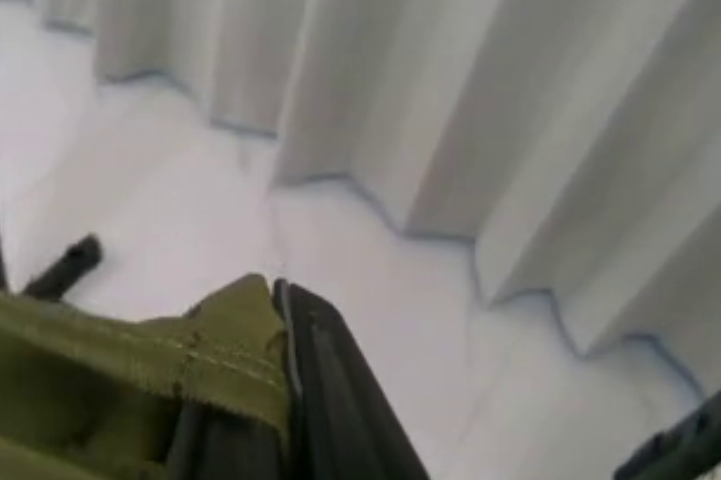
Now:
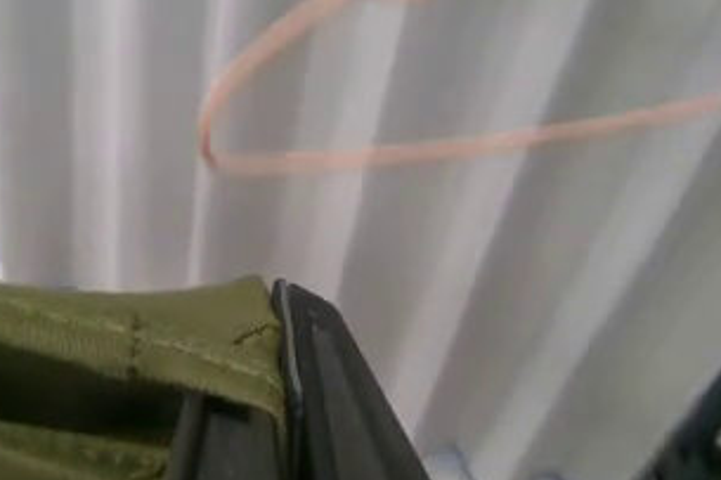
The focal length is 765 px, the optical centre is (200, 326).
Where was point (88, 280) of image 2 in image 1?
[179, 78]
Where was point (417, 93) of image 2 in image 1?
out of view
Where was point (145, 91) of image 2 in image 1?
out of view
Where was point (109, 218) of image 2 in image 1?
[210, 6]
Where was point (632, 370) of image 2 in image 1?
out of view
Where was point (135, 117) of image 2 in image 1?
out of view
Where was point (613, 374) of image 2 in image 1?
out of view
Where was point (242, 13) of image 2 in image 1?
out of view
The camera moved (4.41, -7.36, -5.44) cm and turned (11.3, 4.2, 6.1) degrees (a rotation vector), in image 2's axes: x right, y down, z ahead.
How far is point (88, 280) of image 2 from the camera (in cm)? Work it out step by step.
Same point in image 1: (179, 78)
Lens distortion: small
Without the rotation = (179, 78) rotated by (-11.3, -4.2, -6.1) degrees = (107, 242)
Parallax in y = 242 - 280 = -38 px
Pixels from centre = 242 - 326 = -84 px
Depth = (focal length * move down - pixels from centre * move ahead) / parallax = (765 * (-7.36) - (-84) * (-5.44)) / (-38) = (-5630.4 - 456.96) / (-38) = -6087.36 / (-38) = 160.2 cm
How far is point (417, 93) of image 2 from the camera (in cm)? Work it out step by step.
Same point in image 1: out of view, so can't triangulate
Depth ~ 102.8 cm
